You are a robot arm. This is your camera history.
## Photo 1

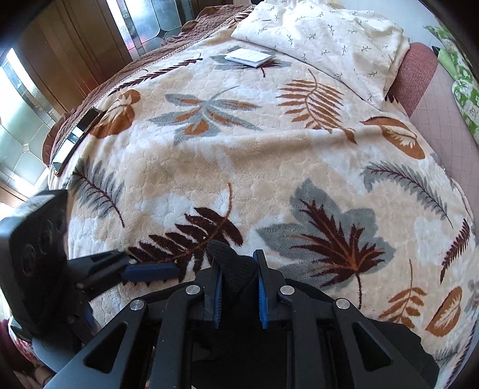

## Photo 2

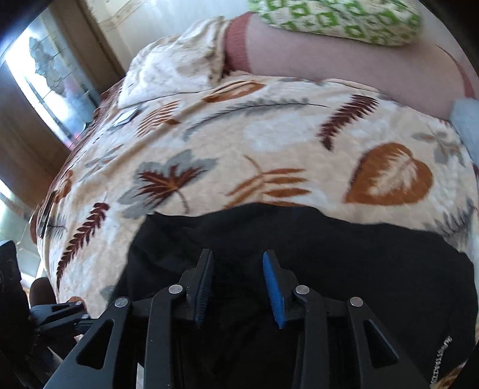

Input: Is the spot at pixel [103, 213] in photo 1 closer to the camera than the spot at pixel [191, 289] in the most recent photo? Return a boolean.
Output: false
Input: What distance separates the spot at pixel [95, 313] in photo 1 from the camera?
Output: 6.1 inches
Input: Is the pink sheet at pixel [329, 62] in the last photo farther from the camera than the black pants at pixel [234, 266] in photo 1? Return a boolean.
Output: true
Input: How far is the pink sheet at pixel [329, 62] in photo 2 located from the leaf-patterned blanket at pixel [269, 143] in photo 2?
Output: 12.1 inches
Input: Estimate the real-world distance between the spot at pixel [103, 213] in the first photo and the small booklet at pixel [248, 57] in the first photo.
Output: 15.0 inches
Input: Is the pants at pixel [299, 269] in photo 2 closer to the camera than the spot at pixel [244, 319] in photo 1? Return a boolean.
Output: false
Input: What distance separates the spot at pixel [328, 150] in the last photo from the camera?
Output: 8.5 inches
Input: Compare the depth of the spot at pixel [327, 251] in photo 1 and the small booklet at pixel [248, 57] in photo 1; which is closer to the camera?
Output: the spot at pixel [327, 251] in photo 1
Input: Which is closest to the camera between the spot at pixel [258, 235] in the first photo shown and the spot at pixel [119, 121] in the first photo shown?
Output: the spot at pixel [258, 235] in the first photo shown
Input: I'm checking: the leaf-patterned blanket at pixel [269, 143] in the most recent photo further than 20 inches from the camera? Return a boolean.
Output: false
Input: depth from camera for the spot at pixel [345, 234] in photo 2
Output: 5.3 inches
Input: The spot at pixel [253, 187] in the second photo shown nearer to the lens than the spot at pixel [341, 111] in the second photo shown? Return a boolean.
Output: true
